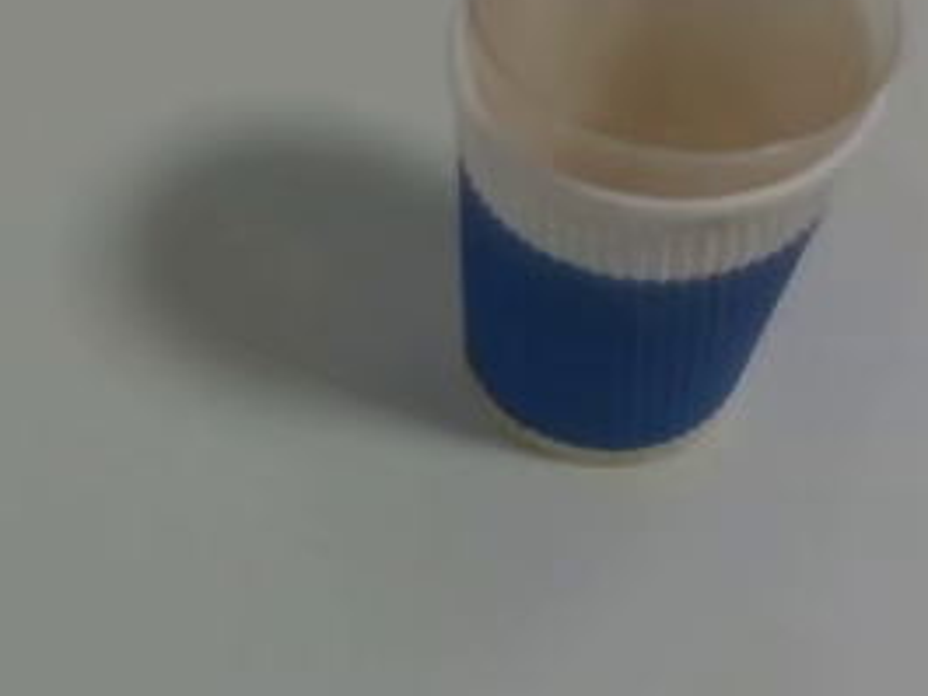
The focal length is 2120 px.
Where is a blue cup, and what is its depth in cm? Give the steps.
Position in the image: (681, 40)
Opposite edges: (453, 64), (808, 246)
Size in pixels = √((808 − 453)² + (246 − 64)²) = 399 px
Physical size ≈ 4.4 cm
Depth = focal length × physical size ÷ size in pixels = 2120 × 4.4 ÷ 399 = 23.4 cm
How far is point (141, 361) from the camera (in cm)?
27.5
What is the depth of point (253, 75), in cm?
30.2
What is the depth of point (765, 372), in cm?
27.4
